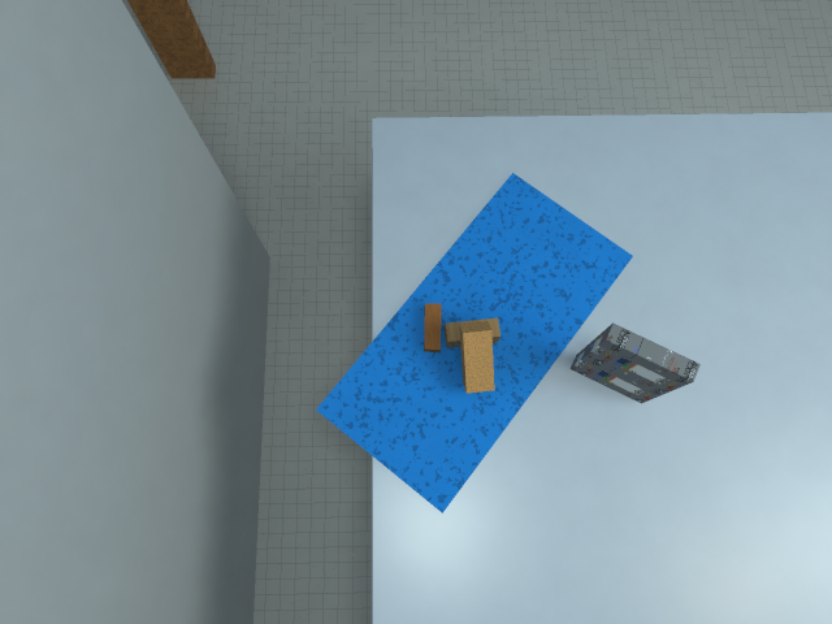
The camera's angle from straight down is 16 degrees.
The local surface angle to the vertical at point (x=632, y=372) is 0 degrees.
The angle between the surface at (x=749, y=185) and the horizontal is 0 degrees.
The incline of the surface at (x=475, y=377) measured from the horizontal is 37 degrees.
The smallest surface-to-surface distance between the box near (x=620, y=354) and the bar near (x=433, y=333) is 21.6 cm.
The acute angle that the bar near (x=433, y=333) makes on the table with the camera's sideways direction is 89 degrees.
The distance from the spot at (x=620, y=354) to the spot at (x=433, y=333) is 30.6 cm.
